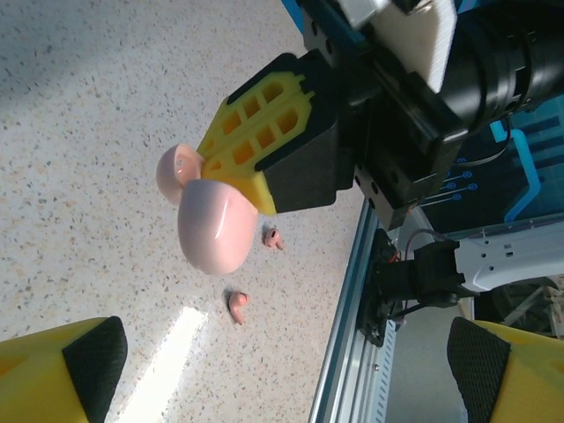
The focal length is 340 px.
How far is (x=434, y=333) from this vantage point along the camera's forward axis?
2.373 ft

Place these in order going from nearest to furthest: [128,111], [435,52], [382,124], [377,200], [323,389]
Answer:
[435,52] → [382,124] → [377,200] → [128,111] → [323,389]

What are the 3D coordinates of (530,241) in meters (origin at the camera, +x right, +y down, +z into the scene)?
(0.295, 0.037, 0.404)

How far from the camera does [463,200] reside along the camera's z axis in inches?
30.98

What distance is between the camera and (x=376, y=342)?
0.516 meters

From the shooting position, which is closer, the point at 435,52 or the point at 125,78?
the point at 435,52

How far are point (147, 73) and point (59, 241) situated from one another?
0.580 ft

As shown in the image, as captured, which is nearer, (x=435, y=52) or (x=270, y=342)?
(x=435, y=52)

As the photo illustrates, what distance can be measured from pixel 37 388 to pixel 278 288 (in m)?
0.335

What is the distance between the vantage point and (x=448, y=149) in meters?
0.126

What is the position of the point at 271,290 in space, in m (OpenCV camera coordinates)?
(-0.011, 0.089, 0.383)

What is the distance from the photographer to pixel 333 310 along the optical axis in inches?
18.22

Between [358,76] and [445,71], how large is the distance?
4.2cm

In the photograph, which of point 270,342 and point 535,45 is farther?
point 270,342

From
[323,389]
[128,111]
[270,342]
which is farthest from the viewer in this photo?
[323,389]

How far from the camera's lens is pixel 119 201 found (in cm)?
27.5

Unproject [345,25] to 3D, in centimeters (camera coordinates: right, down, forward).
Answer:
(2.8, -8.3, 15.3)

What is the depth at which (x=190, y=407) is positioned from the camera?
0.919ft

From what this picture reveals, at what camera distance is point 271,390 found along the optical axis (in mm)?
350

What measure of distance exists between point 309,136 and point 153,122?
0.753 feet

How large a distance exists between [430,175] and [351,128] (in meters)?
0.038

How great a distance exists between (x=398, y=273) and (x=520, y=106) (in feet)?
1.296

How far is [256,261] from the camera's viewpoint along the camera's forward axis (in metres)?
0.375
